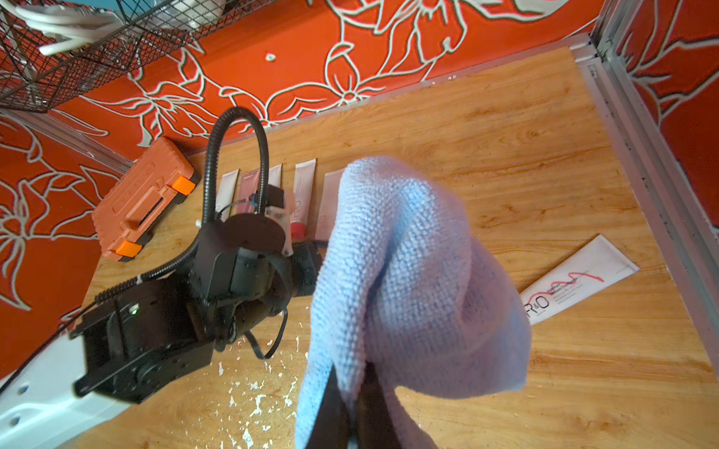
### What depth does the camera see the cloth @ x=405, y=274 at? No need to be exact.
The cloth @ x=405, y=274 sits about 8 centimeters away.

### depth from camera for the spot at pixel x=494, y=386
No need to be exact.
Depth: 10 centimeters.

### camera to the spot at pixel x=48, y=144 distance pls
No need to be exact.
I'd say 64 centimeters.

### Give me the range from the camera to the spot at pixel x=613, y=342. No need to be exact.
The spot at pixel x=613, y=342 sits about 30 centimeters away.

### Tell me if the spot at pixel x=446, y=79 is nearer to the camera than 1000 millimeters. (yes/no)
Yes

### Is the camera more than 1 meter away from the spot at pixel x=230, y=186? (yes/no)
No

